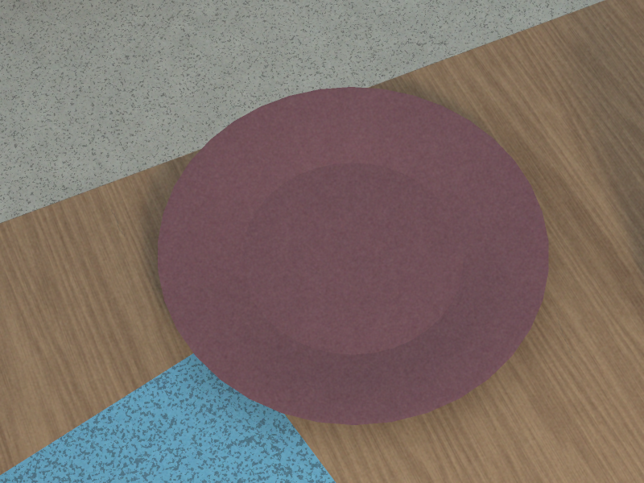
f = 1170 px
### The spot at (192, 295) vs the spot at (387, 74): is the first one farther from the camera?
No.

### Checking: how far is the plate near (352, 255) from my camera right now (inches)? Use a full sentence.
The camera sees the plate near (352, 255) at a depth of 31.1 inches.

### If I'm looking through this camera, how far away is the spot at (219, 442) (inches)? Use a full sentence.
By my estimate, the spot at (219, 442) is 28.7 inches from the camera.

